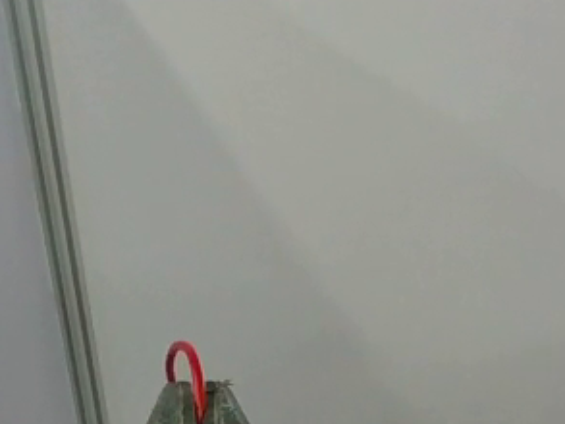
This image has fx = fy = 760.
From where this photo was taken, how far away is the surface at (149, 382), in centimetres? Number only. 90.7
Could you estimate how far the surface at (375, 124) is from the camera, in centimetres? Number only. 69.0
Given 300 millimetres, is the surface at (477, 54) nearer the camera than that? Nope.
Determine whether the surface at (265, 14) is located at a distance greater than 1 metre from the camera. Nope.
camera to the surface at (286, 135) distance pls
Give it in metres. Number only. 0.737
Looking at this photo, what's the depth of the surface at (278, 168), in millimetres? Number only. 747
